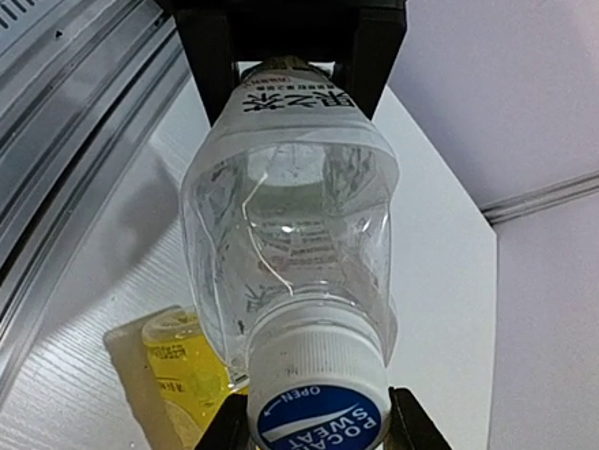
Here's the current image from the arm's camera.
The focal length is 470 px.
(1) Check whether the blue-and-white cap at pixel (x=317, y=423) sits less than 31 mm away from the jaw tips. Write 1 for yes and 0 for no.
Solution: 1
